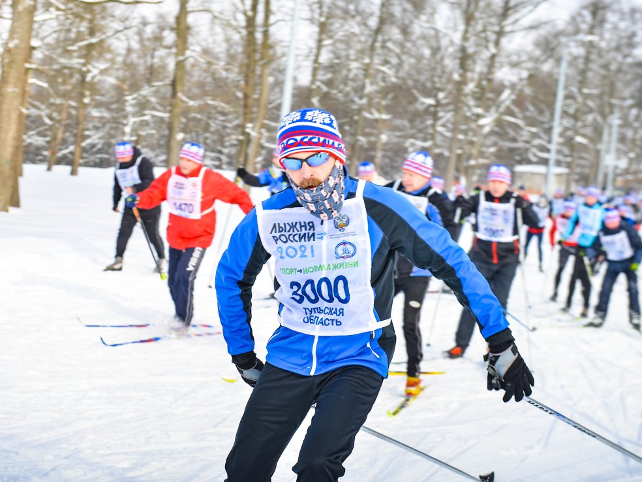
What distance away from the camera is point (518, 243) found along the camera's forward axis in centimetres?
792

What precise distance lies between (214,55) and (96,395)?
752 inches

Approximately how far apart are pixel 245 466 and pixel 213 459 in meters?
1.48

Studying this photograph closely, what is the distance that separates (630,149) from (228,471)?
5460cm

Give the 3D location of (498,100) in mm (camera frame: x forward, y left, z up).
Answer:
(29610, -7905, 6226)

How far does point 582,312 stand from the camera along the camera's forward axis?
11350 millimetres

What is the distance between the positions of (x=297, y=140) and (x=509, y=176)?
544 centimetres

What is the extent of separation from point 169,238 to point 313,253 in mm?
4582

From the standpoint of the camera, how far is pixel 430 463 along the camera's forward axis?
4.39m

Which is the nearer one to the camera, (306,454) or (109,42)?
(306,454)

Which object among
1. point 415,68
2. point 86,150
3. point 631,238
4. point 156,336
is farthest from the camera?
point 86,150

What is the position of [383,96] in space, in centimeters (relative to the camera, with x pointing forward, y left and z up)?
(3014, -283, 654)

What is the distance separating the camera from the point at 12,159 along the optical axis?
1357 centimetres

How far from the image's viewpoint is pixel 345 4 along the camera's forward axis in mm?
24368

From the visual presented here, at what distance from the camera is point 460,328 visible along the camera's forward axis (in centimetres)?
760

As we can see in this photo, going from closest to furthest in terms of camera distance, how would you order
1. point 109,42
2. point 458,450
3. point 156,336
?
point 458,450 → point 156,336 → point 109,42

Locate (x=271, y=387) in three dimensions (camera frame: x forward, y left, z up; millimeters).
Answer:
(2891, 215, -640)

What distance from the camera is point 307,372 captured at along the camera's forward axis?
2928 millimetres

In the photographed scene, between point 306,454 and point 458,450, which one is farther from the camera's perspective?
point 458,450

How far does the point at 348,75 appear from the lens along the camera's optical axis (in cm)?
2989

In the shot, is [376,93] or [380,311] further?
[376,93]

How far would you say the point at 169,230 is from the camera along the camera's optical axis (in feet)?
23.9

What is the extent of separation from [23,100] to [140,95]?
344 inches
